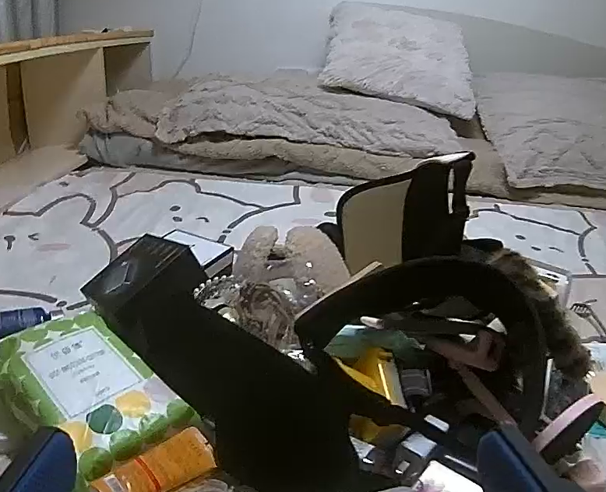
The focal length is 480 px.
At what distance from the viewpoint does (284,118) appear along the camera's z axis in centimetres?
99.9

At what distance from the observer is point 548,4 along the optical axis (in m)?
1.19

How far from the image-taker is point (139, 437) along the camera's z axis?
29.8 centimetres

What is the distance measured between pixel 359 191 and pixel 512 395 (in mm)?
313

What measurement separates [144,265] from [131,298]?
1.90 inches

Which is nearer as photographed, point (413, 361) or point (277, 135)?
point (413, 361)

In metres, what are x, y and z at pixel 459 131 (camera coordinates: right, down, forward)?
(0.399, -0.296, 1.160)

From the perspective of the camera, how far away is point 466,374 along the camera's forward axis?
0.39m

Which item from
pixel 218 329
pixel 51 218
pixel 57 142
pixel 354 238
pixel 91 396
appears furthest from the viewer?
pixel 57 142

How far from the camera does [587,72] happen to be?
1259 mm

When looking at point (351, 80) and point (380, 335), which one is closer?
point (380, 335)

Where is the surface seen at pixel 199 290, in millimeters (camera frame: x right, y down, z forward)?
(-98, 42, 446)

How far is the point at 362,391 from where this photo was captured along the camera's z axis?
0.30m

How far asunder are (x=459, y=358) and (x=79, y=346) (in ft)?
1.01

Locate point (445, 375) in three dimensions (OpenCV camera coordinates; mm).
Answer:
(122, 108, 383)

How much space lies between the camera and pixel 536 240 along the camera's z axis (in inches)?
30.65

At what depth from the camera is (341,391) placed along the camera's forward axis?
0.30 meters

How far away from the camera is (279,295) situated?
1.273ft

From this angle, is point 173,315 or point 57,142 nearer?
point 173,315

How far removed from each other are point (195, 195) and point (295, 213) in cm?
19.4

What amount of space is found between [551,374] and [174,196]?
27.45 inches

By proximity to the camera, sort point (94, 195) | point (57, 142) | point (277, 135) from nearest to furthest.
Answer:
point (94, 195)
point (277, 135)
point (57, 142)

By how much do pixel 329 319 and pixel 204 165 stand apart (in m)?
0.74
